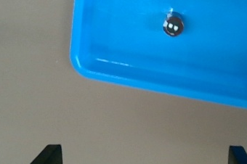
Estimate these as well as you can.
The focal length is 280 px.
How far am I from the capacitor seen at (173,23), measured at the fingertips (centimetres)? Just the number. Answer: 27
